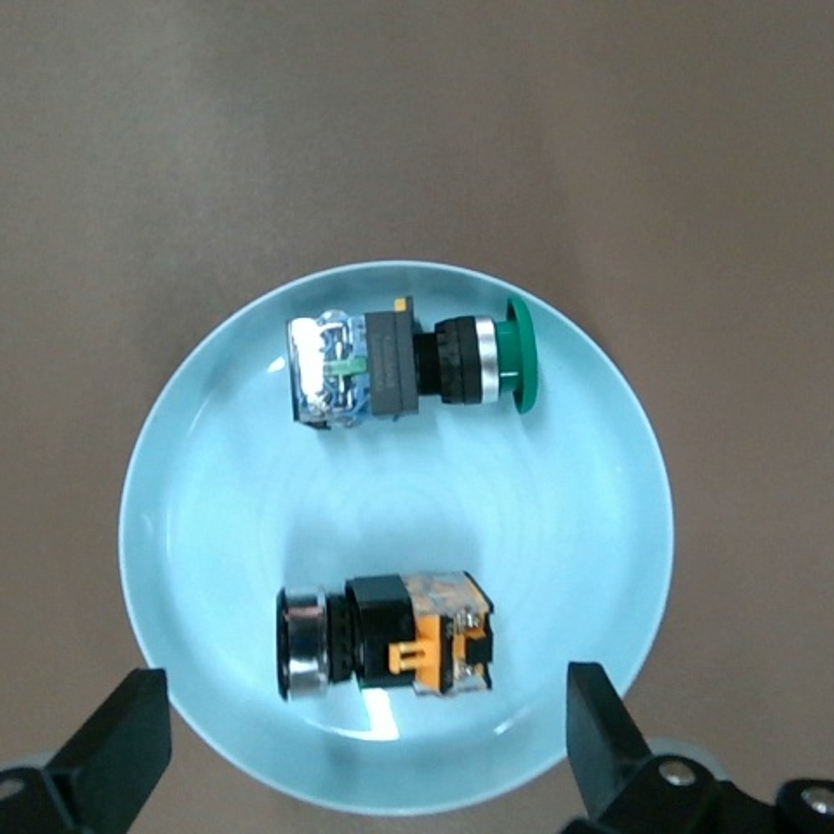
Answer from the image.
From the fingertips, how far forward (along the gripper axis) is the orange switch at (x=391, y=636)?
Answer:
4.1cm
